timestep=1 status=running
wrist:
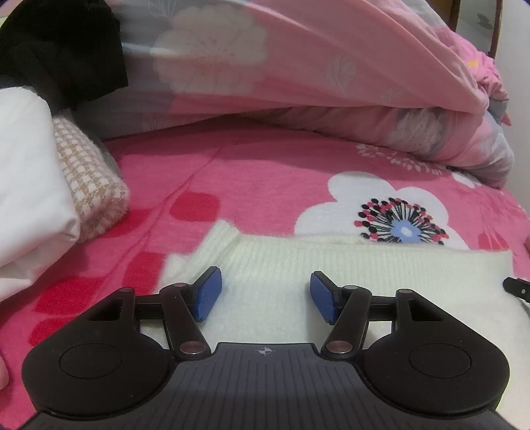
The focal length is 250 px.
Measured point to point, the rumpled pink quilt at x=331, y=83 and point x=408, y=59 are 11 cm apart.
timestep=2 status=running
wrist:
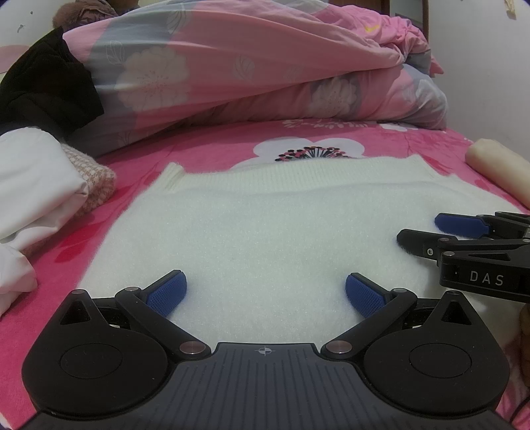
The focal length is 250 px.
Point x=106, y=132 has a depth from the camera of 36 cm.
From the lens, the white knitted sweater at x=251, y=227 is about 17 cm away.
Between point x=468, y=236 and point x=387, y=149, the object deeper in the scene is point x=387, y=149.
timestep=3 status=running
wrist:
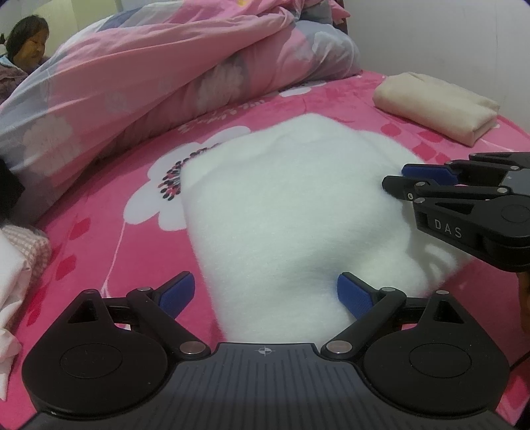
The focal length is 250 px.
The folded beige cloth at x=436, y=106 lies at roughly 32 cm from the camera.
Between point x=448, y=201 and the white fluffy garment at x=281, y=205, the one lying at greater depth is the white fluffy garment at x=281, y=205.
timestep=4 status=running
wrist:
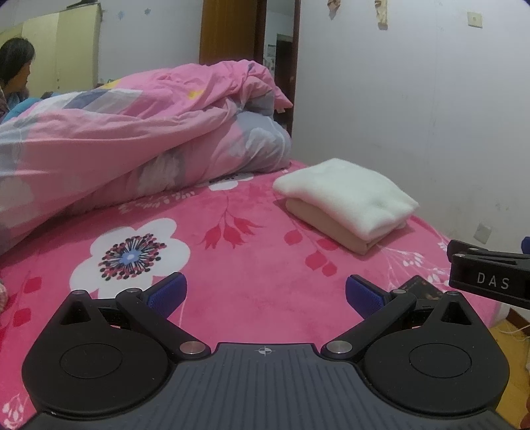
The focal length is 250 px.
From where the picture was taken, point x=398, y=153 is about 121 cm away.
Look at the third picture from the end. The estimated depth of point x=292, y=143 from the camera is 41 cm.
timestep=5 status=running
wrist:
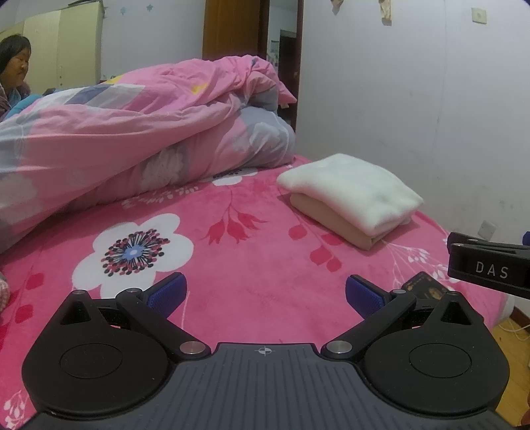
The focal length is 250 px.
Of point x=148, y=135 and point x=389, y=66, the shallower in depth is point x=148, y=135.
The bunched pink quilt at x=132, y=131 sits 42 cm from the camera.
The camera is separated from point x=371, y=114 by 132 cm.
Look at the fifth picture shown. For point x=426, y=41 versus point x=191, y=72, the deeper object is point x=426, y=41.
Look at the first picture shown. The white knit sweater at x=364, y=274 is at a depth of 16 cm.
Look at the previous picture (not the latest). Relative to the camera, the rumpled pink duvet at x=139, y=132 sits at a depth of 43 cm.
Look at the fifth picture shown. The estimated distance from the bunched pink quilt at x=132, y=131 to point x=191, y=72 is 33 cm.
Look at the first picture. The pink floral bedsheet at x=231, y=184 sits 27 cm from the camera.
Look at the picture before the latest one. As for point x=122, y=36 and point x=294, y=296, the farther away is point x=122, y=36.
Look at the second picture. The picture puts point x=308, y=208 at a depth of 19 cm.
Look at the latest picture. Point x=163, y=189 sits 62 cm from the camera.
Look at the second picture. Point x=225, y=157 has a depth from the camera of 37 cm.
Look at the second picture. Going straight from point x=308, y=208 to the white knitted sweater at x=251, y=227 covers 5 cm.
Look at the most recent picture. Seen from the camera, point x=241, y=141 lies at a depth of 70 cm.
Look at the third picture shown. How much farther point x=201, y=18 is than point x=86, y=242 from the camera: 7 cm.
